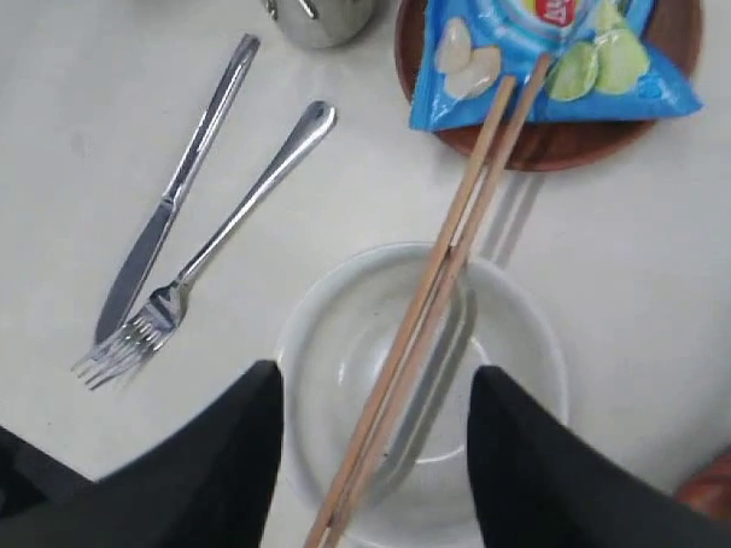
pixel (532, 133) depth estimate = 30.2 centimetres
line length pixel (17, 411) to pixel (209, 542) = 35.1 centimetres
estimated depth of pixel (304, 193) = 33.9 centimetres
